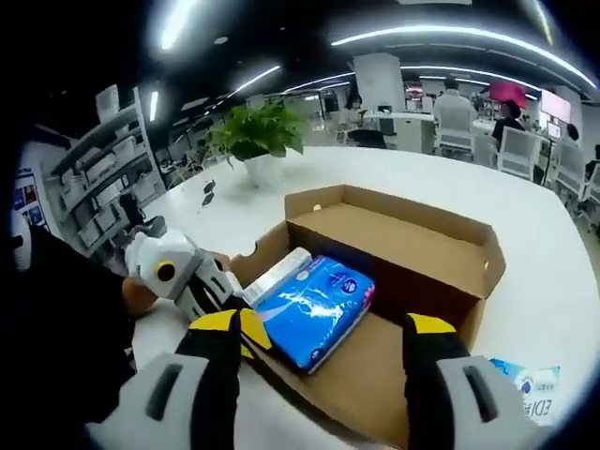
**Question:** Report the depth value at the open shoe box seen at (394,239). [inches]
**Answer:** Close to 9.7 inches.

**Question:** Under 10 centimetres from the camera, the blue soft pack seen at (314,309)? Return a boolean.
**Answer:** false

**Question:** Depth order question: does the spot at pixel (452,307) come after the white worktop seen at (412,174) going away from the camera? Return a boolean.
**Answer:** false

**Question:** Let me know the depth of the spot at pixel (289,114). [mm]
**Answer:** The camera is 590 millimetres from the spot at pixel (289,114).

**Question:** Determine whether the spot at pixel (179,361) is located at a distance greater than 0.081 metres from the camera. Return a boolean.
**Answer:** false

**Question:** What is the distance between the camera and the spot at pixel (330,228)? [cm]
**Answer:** Somewhere near 27.5 centimetres.

